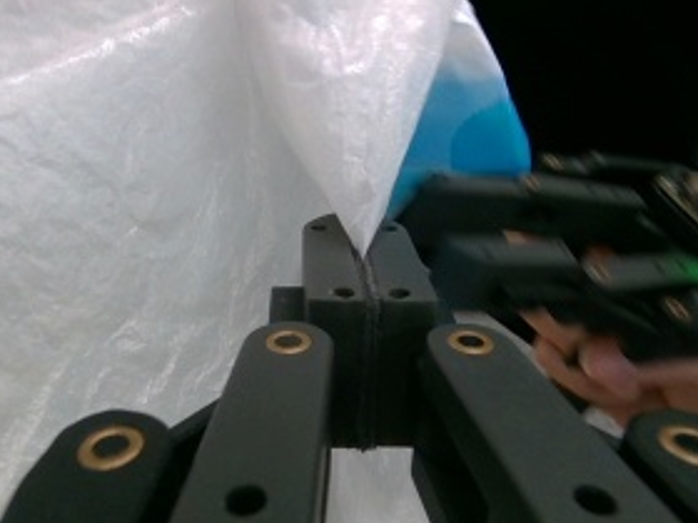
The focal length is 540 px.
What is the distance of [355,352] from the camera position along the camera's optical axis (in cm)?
8.5

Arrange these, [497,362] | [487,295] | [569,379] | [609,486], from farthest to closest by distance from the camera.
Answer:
[569,379] > [487,295] > [497,362] > [609,486]

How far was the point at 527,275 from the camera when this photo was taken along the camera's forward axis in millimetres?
162

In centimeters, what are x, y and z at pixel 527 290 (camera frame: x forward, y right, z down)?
(16.4, 5.3, 0.9)

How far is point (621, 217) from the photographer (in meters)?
0.195

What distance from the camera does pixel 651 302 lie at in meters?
0.171

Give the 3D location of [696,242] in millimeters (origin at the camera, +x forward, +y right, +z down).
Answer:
(180, 111, -6)

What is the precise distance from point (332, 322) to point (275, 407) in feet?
0.080

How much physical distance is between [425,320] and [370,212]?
34mm

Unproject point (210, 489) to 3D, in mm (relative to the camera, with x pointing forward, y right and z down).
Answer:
(50, -13, 21)

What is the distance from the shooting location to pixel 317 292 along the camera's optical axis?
0.086 metres

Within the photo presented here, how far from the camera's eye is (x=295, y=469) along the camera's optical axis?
53mm

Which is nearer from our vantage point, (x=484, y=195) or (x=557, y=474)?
(x=557, y=474)

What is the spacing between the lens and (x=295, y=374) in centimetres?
6.7

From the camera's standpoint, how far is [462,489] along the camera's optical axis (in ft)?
0.232

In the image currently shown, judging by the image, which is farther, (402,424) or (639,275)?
(639,275)

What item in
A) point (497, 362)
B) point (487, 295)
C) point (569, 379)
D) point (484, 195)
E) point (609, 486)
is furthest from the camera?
point (569, 379)

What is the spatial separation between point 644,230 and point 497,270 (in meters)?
0.070

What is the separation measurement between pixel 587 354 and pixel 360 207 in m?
0.122

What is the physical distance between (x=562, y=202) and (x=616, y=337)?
0.048 meters

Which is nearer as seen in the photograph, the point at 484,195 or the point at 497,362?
the point at 497,362

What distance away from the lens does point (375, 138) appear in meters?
0.113
